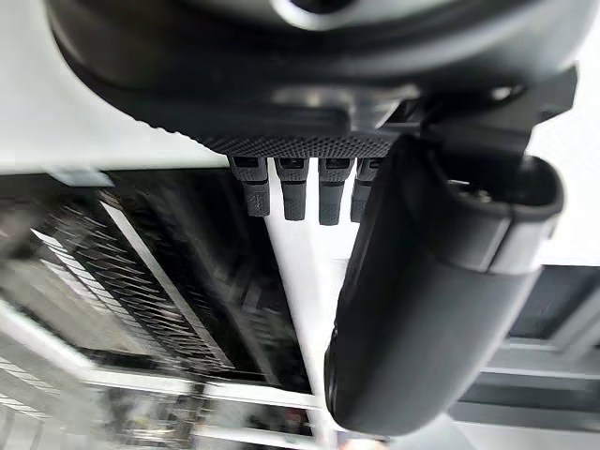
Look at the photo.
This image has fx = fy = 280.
<question>From the camera, how far is point x=175, y=238?</question>
<answer>319 mm</answer>
<question>what depth is point x=115, y=199 at</question>
<answer>286 mm</answer>
<question>Would you say point x=151, y=207 or point x=511, y=202 is farther from the camera?</question>
<answer>Point x=151, y=207</answer>
<question>Depth to point x=348, y=280, please.</question>
<answer>69 mm</answer>
<question>Is point x=70, y=175 nearer to the point the photo was taken from than point x=201, y=133? (Y/N)</question>
<answer>N</answer>
